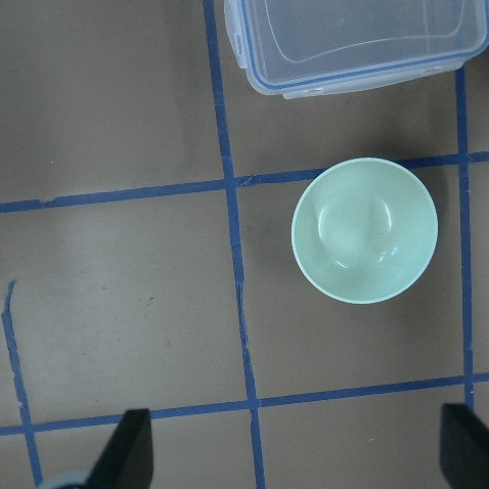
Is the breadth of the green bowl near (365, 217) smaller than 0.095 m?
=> no
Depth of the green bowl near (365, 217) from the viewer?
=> around 48.7 cm
